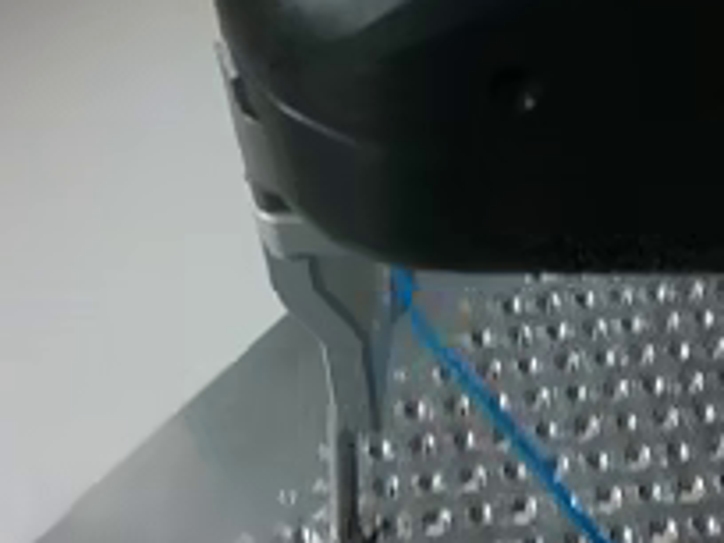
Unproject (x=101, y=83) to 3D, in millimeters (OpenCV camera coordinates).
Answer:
(-115, -83, 509)

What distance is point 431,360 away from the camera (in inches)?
14.79

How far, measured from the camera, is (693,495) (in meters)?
0.340

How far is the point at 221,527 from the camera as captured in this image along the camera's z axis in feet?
1.087

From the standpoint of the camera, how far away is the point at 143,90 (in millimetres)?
506

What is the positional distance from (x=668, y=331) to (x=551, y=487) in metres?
0.084

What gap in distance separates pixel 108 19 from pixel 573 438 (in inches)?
12.77

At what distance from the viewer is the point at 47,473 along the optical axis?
0.365m

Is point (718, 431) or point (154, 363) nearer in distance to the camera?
point (718, 431)

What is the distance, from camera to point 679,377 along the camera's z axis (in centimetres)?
37.1

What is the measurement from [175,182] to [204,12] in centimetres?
13.2

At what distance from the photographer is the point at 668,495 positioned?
0.336 m

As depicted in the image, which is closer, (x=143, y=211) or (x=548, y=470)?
(x=548, y=470)

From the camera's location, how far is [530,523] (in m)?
0.330

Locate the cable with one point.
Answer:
(566, 509)

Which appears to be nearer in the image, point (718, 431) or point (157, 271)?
point (718, 431)

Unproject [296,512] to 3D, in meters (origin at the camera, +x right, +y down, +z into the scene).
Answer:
(-0.020, 0.075, 0.334)
